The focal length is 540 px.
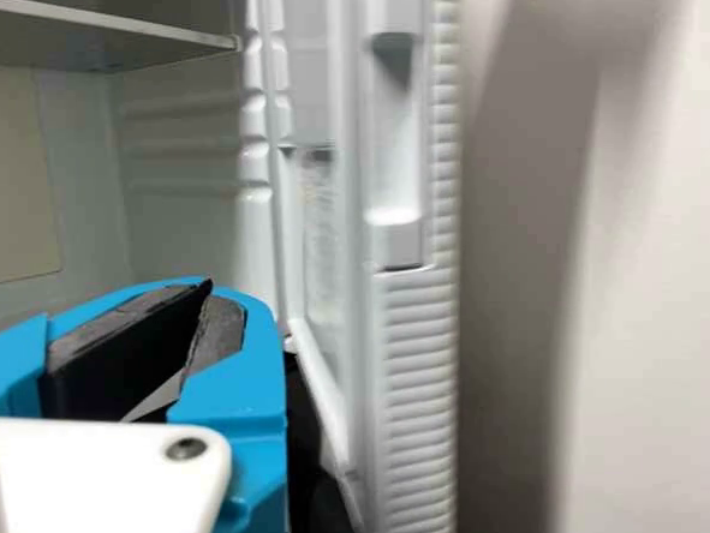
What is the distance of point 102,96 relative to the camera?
0.308m

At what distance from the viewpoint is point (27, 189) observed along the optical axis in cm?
28.5

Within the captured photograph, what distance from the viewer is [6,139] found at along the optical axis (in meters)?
0.274

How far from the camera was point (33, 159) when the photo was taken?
28.5 centimetres

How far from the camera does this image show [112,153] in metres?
0.317

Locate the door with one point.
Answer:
(415, 384)
